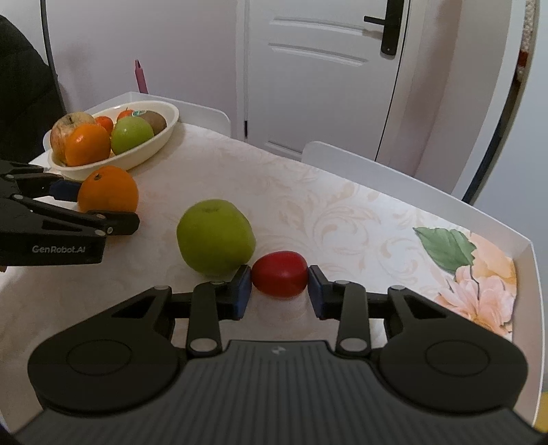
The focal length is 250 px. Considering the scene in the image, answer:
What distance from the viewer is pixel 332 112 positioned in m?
1.118

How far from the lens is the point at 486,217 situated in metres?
0.187

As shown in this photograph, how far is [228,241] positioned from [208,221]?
0.69 inches

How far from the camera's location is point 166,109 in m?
0.338

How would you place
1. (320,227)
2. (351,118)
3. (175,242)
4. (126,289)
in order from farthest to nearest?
1. (351,118)
2. (320,227)
3. (175,242)
4. (126,289)

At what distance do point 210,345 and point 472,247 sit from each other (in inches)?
9.80

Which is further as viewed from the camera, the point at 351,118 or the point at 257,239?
the point at 351,118

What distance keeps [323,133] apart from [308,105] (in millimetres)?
158

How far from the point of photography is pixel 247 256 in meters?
0.158

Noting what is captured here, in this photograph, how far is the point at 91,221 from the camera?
0.423ft

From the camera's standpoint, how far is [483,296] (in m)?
0.162

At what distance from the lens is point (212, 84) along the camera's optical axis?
1157 mm

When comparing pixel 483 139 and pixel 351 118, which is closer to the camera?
pixel 483 139

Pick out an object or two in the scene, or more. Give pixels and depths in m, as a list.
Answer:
- green apple (216, 236): 0.148 m
- small red fruit (280, 274): 0.130 m

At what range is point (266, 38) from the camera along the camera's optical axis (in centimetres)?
105.1

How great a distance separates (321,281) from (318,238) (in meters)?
0.101

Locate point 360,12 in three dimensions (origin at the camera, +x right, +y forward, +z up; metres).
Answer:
(0.333, 0.763, 0.798)

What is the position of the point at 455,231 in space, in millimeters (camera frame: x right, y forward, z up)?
(175, 208, -21)
